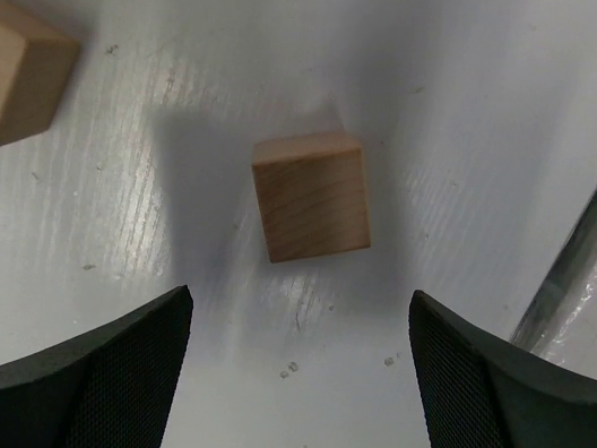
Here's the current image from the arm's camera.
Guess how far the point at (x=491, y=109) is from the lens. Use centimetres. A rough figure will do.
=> Roughly 14 cm.
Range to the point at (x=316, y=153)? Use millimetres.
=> Around 115 mm.
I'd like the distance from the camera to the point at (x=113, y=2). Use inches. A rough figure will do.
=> About 5 in.
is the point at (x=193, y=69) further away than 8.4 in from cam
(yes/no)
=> no
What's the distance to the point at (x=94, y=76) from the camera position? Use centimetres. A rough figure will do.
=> The camera is 13 cm from the point at (x=94, y=76).
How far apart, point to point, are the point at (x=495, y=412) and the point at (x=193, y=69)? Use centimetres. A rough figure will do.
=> That's roughly 12 cm.
